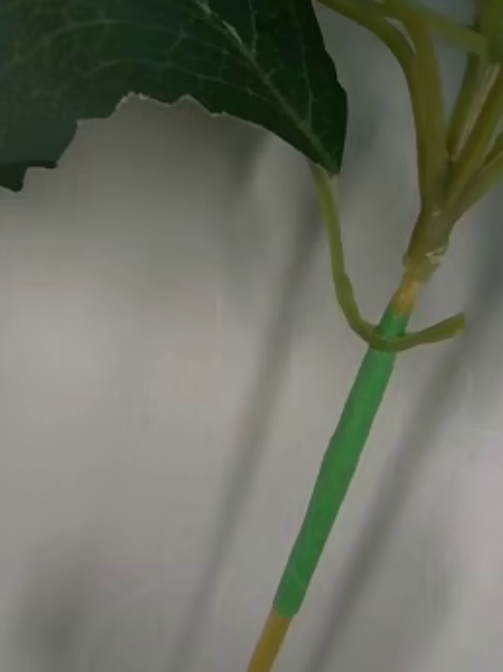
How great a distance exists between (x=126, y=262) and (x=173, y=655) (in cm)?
7.0

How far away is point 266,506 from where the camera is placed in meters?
0.136

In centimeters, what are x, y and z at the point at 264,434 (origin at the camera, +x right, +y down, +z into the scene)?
(0.2, 1.6, 13.4)

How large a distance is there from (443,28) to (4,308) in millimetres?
87

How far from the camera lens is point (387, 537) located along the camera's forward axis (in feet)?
0.446

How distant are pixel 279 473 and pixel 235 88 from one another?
67 millimetres

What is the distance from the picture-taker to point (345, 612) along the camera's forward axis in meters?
0.138

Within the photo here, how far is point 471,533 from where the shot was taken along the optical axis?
0.445ft

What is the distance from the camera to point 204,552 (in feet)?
0.451

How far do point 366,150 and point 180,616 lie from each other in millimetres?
87

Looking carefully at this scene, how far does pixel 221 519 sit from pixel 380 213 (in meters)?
0.059

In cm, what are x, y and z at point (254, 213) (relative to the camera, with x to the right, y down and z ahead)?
(0.0, -2.1, 12.8)

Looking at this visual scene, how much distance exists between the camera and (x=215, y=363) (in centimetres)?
13.2

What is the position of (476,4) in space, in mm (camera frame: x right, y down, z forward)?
(36, -53, 120)

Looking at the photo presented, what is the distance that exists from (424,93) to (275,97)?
0.101ft

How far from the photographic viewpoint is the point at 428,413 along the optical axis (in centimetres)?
13.3

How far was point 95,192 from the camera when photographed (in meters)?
0.128

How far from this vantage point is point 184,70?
3.73 inches
